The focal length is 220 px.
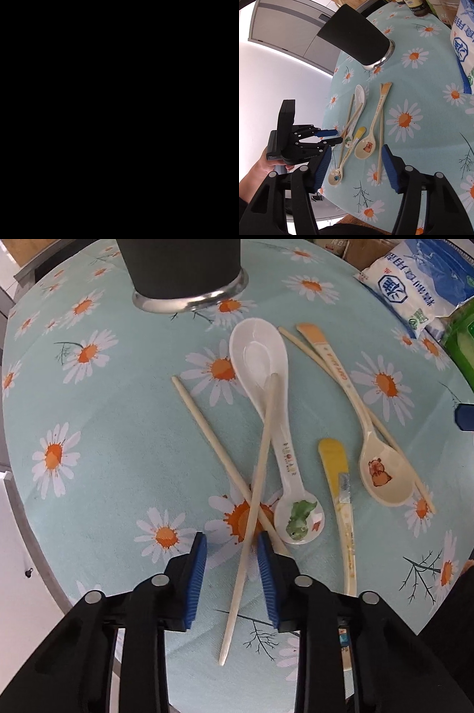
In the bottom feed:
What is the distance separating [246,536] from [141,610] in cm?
7.8

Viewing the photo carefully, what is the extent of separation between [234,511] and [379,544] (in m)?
0.103

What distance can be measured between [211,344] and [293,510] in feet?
0.435

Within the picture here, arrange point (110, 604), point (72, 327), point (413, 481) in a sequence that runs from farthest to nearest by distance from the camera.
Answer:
point (72, 327) > point (413, 481) > point (110, 604)

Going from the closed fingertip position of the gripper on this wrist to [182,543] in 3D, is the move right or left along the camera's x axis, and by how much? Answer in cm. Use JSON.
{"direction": "left", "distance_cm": 3.0}

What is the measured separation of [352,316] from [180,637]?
30.7 cm

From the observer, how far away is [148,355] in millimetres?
149

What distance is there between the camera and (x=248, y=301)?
0.159 meters

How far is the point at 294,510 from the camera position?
126 mm

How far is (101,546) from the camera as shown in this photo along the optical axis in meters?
0.126

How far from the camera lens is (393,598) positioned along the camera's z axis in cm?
12.0

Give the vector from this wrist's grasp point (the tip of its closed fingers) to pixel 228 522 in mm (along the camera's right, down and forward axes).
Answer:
(-3, -12, 1)

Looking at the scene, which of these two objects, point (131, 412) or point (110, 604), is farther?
point (131, 412)

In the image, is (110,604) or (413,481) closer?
(110,604)

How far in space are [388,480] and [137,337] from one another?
0.225 metres

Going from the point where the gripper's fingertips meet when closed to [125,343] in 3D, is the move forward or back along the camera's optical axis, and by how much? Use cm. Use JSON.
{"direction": "forward", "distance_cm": 2.2}

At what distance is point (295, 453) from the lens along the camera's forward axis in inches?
5.38

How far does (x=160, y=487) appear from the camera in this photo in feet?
0.436

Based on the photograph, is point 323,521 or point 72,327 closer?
point 323,521

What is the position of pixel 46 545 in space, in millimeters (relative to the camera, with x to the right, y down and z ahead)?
(-151, 54, 125)

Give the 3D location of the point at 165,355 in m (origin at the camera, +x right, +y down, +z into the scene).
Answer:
(-0.054, -0.093, 0.149)

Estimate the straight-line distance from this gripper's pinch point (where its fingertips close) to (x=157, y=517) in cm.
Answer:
4.8

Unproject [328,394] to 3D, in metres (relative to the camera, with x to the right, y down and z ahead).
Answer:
(0.065, -0.058, 0.144)

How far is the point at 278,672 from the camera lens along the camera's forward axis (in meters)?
0.112

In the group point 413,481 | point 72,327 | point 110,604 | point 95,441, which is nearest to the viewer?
point 110,604

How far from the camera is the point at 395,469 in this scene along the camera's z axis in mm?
130
